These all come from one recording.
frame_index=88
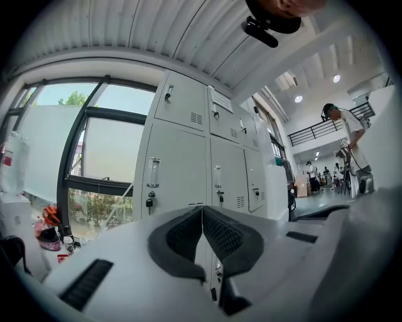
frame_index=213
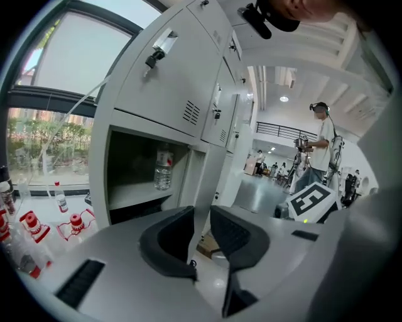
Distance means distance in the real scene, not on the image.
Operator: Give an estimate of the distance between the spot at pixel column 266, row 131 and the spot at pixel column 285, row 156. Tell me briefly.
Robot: Around 1947 millimeters, point to point.
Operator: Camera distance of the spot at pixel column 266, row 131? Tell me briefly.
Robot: Looks like 5281 millimeters.
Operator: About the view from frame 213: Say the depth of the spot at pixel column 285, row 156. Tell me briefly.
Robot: Depth: 4586 millimeters.
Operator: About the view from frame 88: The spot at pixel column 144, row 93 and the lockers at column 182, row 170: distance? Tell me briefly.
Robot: Best guess: 1481 millimeters.
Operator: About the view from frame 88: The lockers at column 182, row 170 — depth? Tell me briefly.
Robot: About 374 millimeters.
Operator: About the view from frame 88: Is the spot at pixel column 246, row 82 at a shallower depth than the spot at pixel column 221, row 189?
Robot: nope
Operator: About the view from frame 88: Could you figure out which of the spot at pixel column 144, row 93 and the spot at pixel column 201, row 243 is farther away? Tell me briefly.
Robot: That's the spot at pixel column 144, row 93.
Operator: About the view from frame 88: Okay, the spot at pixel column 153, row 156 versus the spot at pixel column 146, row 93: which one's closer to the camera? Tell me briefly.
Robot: The spot at pixel column 153, row 156, I think.
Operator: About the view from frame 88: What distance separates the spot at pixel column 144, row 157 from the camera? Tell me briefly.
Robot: 310 millimeters.
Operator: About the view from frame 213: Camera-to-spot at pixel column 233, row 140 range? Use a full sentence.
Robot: The spot at pixel column 233, row 140 sits about 673 millimeters away.
